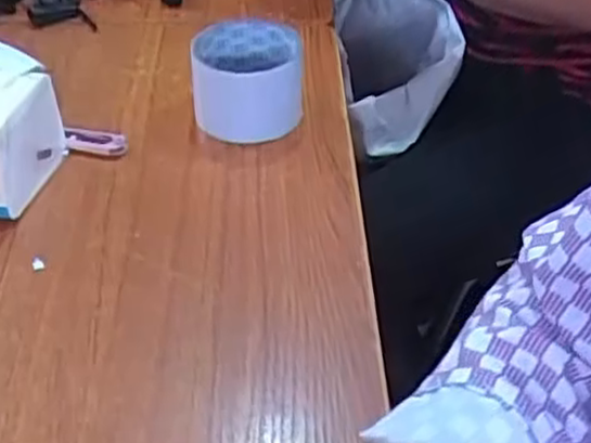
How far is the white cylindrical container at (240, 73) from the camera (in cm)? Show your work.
Edge pixels: (247, 17), (246, 144)
Real size ≈ 9.7 cm
Size in pixels = √((247 - 246)² + (144 - 17)²) = 127 px
Focal length ≈ 800 px
Distance from the camera = focal length · real size / size in pixels = 800 · 9.7 / 127 = 61.1 cm
